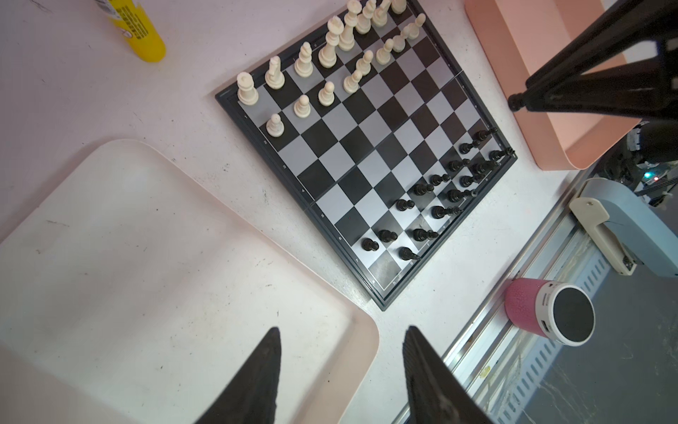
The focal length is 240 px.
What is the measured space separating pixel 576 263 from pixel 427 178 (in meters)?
0.277

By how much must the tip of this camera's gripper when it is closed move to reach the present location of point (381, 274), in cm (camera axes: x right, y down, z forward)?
(4.3, 1.2, 14.9)

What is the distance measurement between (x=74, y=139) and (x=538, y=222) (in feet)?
1.724

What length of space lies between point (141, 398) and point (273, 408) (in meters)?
0.203

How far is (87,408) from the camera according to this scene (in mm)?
185

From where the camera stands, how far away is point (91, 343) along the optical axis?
0.193m

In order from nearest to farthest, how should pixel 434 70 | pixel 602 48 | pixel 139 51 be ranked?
pixel 602 48
pixel 139 51
pixel 434 70

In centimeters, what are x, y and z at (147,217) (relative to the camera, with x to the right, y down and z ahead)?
(-17.0, 0.7, 20.8)

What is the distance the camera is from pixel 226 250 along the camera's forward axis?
8.75 inches

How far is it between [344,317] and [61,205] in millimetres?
245

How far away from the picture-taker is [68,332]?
190 millimetres

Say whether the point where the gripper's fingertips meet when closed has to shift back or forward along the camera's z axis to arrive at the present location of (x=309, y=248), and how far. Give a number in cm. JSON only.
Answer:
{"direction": "forward", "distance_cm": 15.0}

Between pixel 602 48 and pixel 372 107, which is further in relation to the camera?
pixel 372 107

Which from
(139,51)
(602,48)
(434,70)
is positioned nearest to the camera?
(602,48)

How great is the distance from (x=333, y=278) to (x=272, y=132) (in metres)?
0.148

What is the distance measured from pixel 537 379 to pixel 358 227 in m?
0.311

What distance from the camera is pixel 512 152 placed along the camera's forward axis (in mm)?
282

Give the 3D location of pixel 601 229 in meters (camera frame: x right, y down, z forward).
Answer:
(0.372, 0.027, 0.337)

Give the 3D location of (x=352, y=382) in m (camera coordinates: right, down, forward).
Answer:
(0.011, 0.147, 0.214)

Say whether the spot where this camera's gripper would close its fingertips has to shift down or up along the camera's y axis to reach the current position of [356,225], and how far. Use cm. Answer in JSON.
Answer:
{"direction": "up", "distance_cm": 3.5}

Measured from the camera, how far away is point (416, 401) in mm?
79

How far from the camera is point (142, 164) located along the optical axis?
20.2cm

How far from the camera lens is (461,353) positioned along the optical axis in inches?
11.21

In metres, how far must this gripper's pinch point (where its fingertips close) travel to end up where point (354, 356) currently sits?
0.160

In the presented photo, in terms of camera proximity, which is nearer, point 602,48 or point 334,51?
point 602,48

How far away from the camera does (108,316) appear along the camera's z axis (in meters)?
0.197

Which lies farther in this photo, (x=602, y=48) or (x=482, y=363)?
(x=482, y=363)
